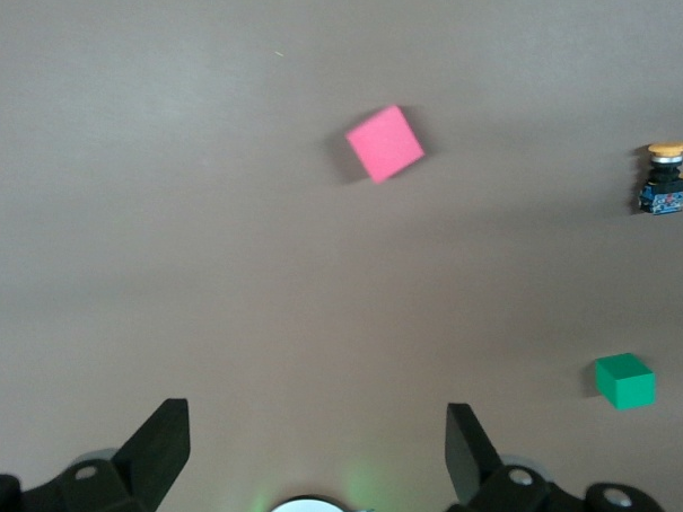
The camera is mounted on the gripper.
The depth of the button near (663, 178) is 49.5 cm.
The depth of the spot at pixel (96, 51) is 47.8 cm.
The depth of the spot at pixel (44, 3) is 46.4 cm.
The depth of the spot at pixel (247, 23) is 47.0 cm.
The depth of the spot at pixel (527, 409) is 62.7 cm.
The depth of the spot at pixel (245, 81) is 48.8 cm.
